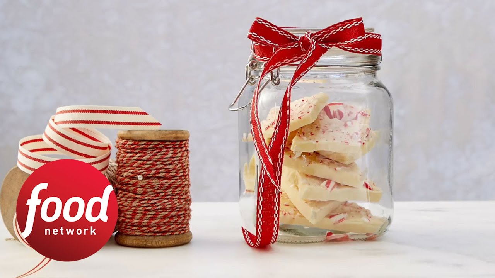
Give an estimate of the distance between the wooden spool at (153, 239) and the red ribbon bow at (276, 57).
155 millimetres
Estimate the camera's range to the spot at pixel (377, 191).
621 millimetres
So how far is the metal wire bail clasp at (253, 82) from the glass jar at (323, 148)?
86 millimetres
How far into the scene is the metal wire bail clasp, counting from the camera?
646 millimetres
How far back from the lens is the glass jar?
596 millimetres
